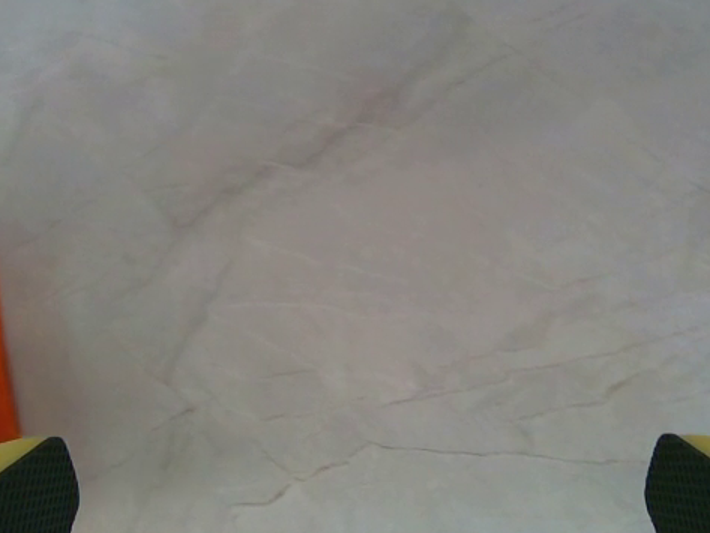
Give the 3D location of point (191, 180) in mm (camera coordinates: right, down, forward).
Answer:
(-75, -39, 268)

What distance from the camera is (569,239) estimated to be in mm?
217

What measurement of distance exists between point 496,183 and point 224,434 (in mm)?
156

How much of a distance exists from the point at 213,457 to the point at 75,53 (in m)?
0.209

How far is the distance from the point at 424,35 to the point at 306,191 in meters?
0.080

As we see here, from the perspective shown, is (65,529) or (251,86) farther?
(251,86)

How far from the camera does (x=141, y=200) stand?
27.5 centimetres

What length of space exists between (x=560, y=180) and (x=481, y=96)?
1.77 inches

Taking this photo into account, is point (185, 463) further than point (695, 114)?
Yes

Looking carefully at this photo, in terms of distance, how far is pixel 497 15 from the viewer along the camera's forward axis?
0.227 meters

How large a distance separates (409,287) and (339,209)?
4.3cm

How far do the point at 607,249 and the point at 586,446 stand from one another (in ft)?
0.232

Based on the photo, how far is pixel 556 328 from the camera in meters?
0.217

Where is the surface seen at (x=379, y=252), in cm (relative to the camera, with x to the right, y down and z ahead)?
(1.0, -0.6, 23.9)

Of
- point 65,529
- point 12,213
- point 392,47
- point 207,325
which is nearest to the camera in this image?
point 65,529

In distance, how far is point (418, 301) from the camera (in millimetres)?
233

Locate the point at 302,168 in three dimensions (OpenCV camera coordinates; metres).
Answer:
(-0.022, -0.042, 0.250)

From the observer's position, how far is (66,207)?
289 millimetres

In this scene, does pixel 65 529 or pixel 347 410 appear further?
pixel 347 410

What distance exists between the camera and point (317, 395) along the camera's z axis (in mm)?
245

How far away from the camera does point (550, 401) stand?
0.712ft

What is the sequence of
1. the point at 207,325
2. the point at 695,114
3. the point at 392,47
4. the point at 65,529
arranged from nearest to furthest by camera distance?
the point at 65,529, the point at 695,114, the point at 392,47, the point at 207,325

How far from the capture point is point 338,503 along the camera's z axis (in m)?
0.241
